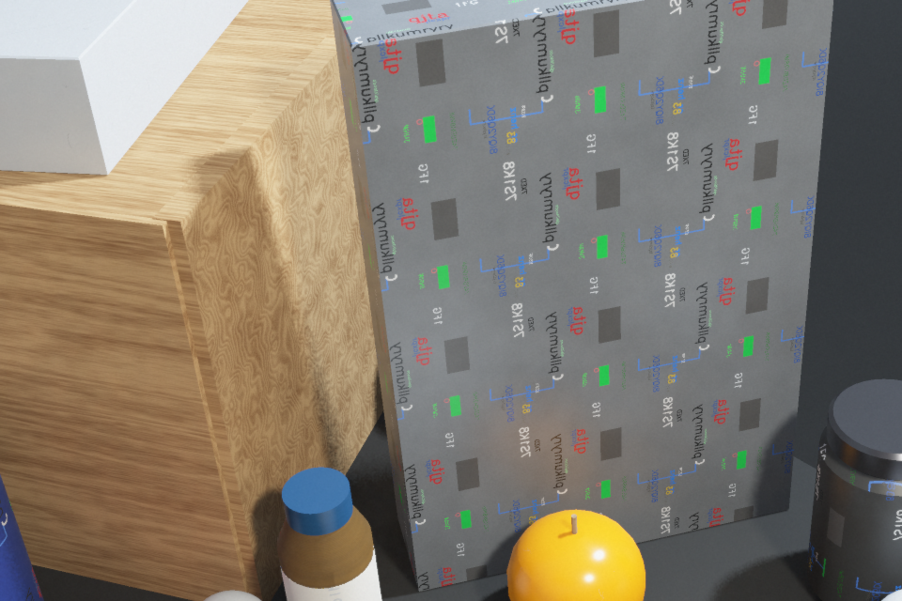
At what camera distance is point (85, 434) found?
0.647 meters

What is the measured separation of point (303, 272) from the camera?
0.675m

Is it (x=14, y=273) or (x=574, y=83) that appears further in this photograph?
(x=14, y=273)

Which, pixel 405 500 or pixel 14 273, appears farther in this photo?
pixel 405 500

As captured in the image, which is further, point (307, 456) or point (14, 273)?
point (307, 456)

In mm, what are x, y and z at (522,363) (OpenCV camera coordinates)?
(32, 28, 622)

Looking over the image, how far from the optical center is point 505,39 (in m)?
0.533

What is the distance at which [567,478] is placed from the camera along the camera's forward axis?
0.666m

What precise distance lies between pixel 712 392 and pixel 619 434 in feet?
0.158

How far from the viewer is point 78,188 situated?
1.922 feet

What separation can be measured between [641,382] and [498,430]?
7.0 centimetres

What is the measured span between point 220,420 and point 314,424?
0.335 ft

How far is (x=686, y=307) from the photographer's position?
0.625 meters

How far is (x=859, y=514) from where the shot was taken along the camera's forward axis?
0.609 m

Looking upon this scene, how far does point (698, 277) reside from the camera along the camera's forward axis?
61.7 centimetres

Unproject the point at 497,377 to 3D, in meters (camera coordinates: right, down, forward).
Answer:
(0.021, 0.035, 0.623)

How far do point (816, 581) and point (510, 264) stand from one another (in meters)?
0.218
